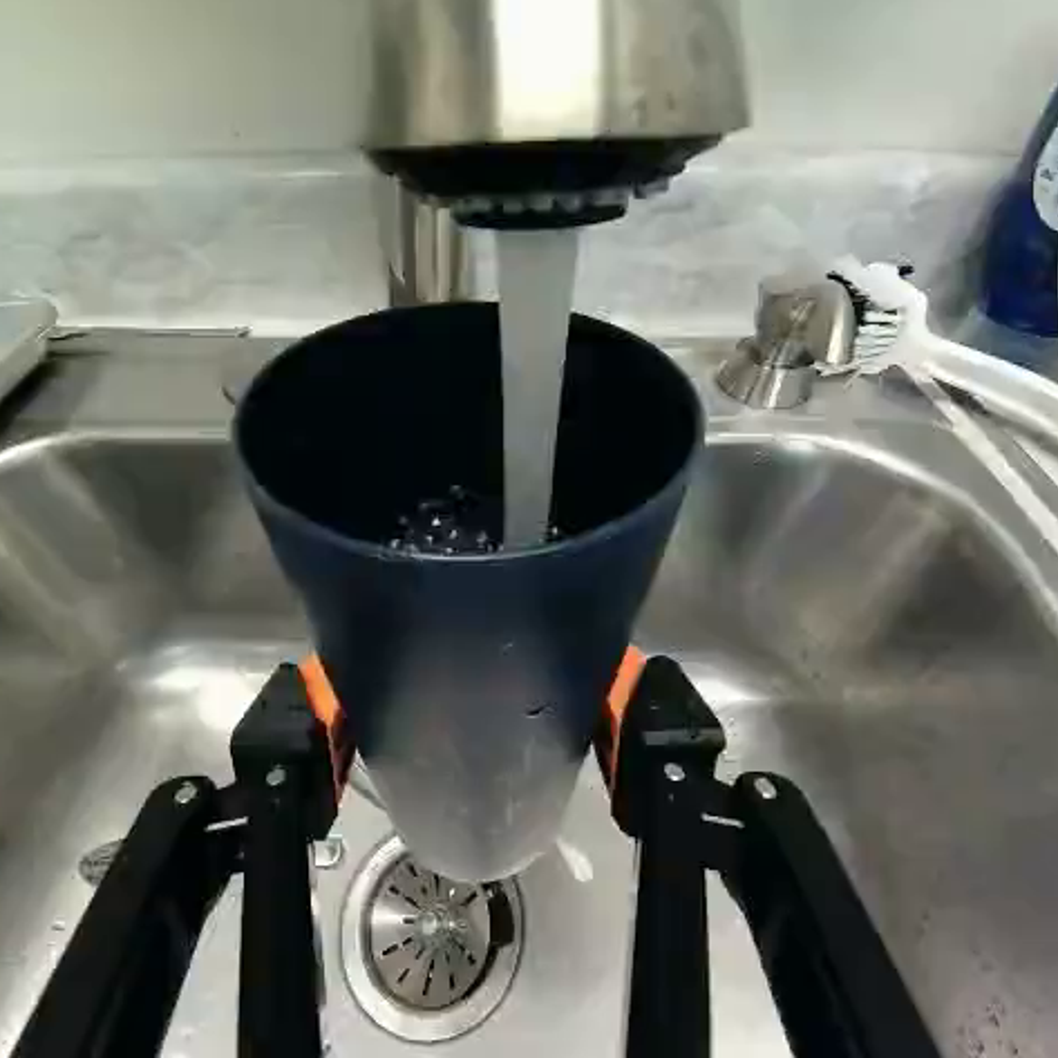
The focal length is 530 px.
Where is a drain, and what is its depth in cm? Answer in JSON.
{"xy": [428, 940], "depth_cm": 32.5}
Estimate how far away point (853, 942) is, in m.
0.087
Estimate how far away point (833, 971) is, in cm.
8.4
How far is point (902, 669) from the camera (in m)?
0.296
